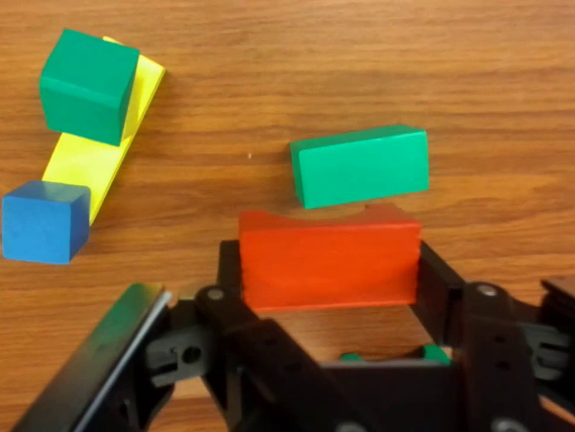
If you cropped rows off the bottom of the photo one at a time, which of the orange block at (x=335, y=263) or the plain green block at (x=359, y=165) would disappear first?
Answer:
the orange block
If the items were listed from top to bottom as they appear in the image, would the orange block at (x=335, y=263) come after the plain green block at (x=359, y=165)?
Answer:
yes
